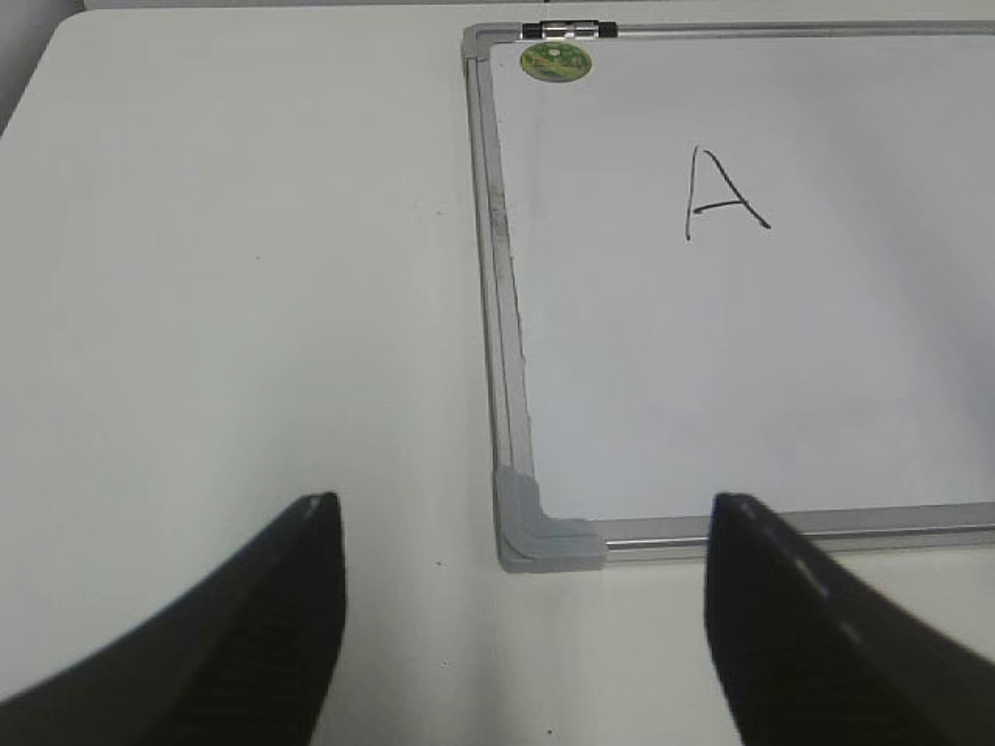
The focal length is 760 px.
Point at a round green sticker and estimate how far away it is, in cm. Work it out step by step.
Pixel: (551, 61)
Opposite edges: (521, 62), (591, 62)
Apparent size = 591 - 521 = 70 px
Physical size ≈ 5.9 cm
Distance from the camera = focal length * physical size / apparent size = 760 * 5.9 / 70 = 64.1 cm
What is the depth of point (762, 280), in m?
0.50
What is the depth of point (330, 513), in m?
0.11
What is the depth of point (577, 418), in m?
0.43
